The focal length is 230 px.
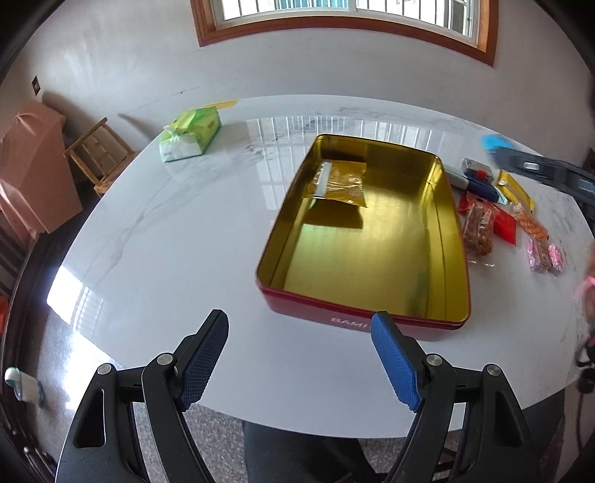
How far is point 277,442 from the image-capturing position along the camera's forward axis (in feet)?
0.578

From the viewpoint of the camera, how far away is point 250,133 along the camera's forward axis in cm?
41.1

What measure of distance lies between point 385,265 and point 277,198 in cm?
15.9

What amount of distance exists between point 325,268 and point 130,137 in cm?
178.5

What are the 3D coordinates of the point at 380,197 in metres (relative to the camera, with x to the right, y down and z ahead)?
(0.107, -0.071, 0.279)

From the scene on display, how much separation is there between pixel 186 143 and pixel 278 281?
326mm

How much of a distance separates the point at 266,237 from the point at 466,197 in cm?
28.6

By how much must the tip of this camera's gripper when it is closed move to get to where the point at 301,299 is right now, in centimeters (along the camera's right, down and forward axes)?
(0.2, 0.0, 3.5)

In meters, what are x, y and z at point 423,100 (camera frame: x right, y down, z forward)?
(0.656, -0.798, 0.875)

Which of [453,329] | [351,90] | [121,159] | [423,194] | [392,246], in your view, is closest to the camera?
[453,329]

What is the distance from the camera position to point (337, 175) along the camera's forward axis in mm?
274

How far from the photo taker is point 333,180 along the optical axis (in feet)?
0.876

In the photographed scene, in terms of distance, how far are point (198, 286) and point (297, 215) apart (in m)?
0.136

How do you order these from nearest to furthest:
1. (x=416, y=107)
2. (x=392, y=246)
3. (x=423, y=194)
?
(x=392, y=246) < (x=423, y=194) < (x=416, y=107)

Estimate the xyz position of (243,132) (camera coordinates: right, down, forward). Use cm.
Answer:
(-11.3, -24.7, 41.7)

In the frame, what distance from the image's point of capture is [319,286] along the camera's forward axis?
0.215 meters

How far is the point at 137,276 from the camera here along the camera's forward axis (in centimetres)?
23.9

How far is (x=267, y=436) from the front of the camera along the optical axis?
7.22 inches

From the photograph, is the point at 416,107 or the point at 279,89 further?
the point at 279,89

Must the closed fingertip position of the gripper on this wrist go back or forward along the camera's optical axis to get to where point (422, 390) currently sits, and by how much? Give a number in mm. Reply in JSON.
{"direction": "back", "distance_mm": 74}

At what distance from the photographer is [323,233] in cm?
25.1

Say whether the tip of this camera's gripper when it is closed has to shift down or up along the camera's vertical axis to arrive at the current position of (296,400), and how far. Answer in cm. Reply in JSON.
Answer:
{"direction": "down", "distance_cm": 8.9}

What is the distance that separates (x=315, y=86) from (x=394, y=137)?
0.831m

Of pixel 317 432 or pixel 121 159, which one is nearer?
pixel 317 432

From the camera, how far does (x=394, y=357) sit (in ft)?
0.260

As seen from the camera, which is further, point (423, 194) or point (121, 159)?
point (121, 159)

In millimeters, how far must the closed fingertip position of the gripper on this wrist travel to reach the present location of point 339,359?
82
